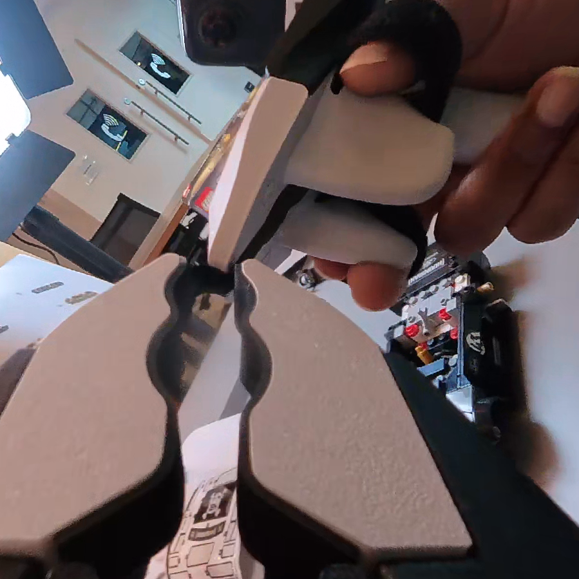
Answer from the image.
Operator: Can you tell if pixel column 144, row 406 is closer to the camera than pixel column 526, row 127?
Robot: Yep
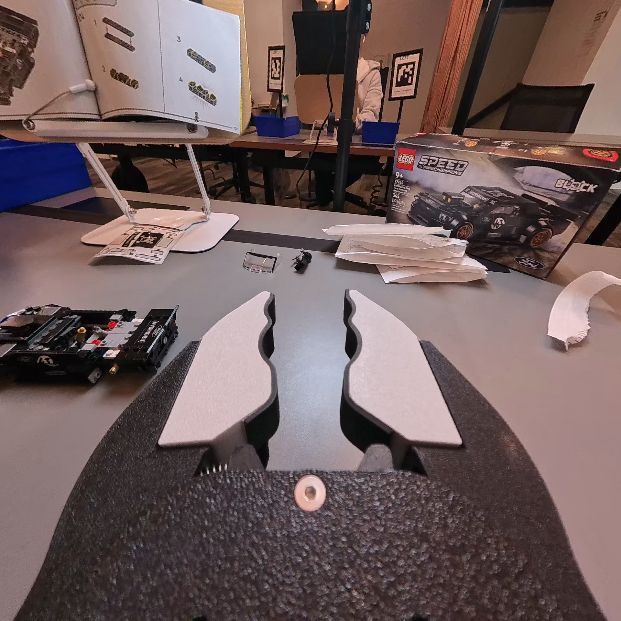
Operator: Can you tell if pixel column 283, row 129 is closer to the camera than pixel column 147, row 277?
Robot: Nope
